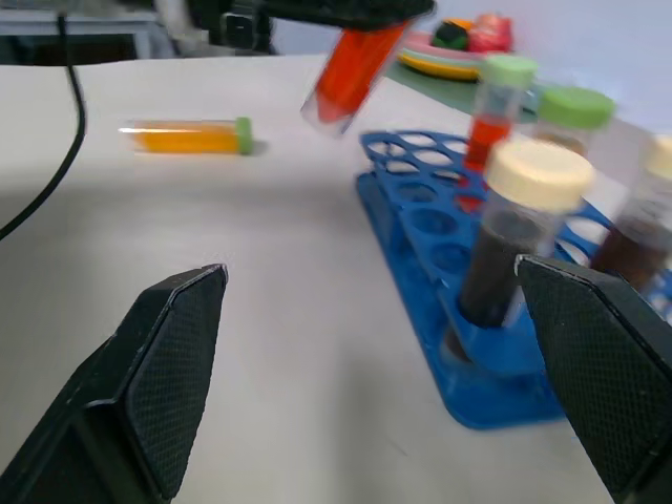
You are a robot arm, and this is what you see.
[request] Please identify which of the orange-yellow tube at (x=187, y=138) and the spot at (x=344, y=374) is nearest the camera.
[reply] spot at (x=344, y=374)
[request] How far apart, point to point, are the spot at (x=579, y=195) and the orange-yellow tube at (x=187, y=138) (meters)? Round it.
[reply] 0.35
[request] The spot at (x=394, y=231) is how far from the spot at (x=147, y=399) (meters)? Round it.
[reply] 0.21
